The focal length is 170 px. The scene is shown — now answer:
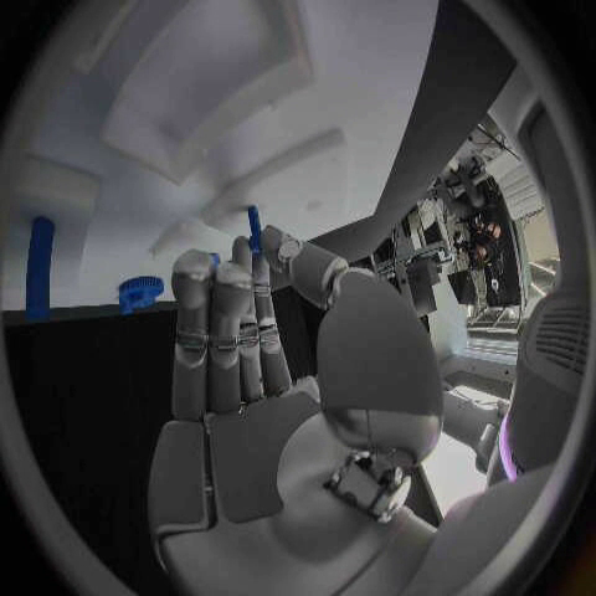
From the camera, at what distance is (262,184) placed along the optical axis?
0.329 feet

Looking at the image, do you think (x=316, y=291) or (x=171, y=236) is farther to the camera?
(x=171, y=236)

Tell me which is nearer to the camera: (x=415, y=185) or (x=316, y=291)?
(x=316, y=291)

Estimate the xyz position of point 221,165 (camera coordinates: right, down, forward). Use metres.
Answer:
(-0.041, -0.060, 0.079)

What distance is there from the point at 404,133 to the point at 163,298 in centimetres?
38.7

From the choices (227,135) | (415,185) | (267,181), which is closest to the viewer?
(227,135)

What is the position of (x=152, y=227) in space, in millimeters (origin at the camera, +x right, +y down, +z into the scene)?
(-106, -42, 95)

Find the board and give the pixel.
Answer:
[186, 111]

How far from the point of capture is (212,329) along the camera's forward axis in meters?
0.080

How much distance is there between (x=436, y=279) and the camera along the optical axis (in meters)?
1.131

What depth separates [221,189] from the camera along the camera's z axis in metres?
0.097

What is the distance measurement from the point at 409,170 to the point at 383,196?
49 millimetres

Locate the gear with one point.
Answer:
[140, 291]

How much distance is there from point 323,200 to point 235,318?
0.120m

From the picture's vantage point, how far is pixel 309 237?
0.242 metres

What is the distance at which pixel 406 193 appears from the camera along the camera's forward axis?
0.597 feet

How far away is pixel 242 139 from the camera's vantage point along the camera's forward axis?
69mm

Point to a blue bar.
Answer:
[39, 265]

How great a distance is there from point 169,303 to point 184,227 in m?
0.302

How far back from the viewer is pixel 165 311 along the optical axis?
375 mm

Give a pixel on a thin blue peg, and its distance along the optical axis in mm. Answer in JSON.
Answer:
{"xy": [255, 231], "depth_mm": 115}
